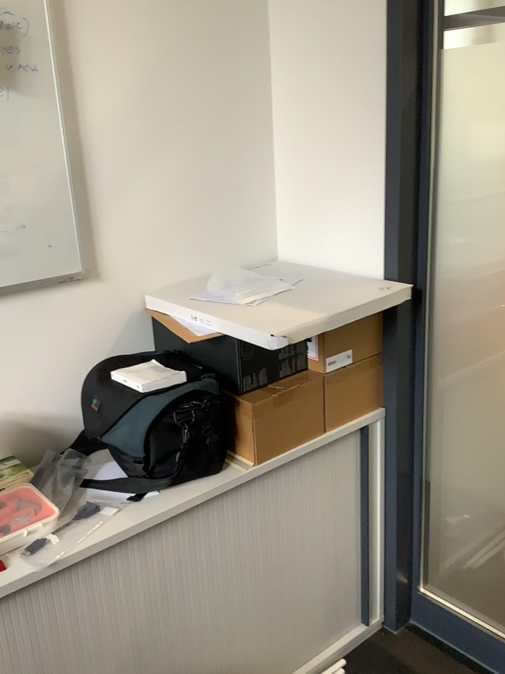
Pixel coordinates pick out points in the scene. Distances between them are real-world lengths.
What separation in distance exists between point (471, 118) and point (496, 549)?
64.2 inches

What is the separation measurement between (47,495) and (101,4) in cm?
119

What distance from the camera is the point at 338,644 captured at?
2094mm

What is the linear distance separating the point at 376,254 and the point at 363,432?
1.71 ft

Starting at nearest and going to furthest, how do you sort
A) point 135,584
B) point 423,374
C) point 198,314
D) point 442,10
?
point 135,584 → point 198,314 → point 423,374 → point 442,10

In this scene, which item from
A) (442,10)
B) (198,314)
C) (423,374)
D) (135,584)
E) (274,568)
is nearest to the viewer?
(135,584)

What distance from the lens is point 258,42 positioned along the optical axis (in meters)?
1.98

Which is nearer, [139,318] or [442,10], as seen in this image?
[139,318]

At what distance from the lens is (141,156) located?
181cm

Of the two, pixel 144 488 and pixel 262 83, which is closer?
pixel 144 488

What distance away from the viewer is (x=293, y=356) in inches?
70.6

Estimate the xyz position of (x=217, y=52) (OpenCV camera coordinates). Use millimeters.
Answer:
(-98, -807, 1902)

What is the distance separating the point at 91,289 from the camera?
179 centimetres

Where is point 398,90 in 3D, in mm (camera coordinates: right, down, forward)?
(368, -624, 1699)

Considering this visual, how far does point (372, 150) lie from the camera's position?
71.3 inches

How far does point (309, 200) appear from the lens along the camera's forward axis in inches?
80.1

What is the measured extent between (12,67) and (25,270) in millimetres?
465

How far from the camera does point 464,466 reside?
2.58m

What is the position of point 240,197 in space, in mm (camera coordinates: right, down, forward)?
(-38, -428, 2064)

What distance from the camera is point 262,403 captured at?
1.70m

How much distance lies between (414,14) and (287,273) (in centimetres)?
74

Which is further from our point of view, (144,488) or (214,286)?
(214,286)

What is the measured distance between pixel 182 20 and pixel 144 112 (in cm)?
27
